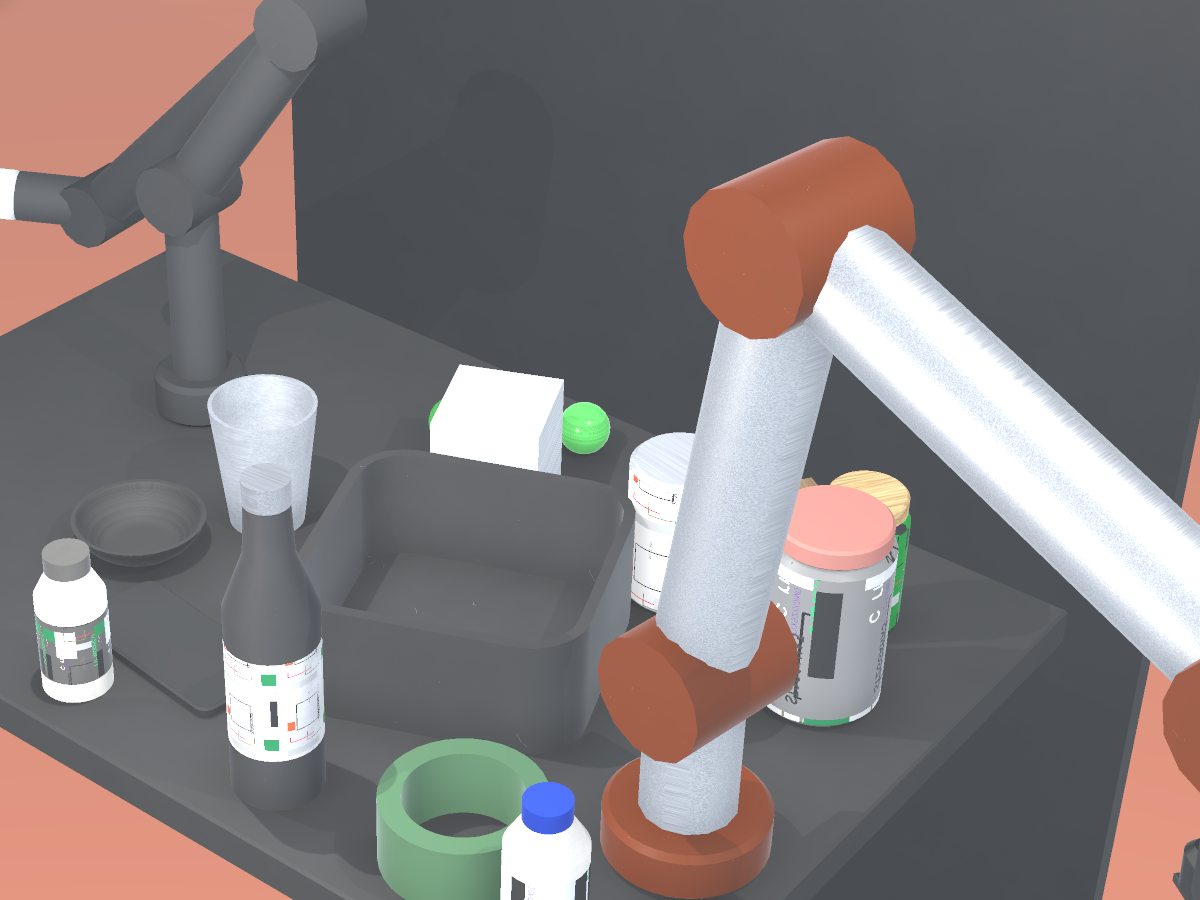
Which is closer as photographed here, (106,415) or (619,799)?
(619,799)

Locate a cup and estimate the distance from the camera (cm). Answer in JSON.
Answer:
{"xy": [263, 434], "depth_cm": 172.6}

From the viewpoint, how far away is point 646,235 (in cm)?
203.5

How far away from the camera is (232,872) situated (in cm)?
242.3

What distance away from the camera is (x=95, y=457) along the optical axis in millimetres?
1868

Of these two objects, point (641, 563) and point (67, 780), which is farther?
point (67, 780)

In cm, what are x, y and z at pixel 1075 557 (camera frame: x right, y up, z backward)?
(22.4, -5.1, -117.0)

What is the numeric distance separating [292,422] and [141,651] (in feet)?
0.733

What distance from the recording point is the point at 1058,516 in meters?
1.171

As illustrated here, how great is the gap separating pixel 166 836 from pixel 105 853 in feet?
0.204

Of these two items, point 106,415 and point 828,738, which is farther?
point 106,415

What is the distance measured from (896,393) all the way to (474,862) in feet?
1.385

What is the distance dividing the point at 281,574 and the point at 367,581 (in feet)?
0.927

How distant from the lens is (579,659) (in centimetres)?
157.8

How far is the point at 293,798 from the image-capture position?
60.81 inches

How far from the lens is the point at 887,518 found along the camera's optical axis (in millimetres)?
1589

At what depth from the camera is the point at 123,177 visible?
1.960 m

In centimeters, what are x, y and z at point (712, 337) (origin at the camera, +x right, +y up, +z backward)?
(9.3, 9.3, -204.0)
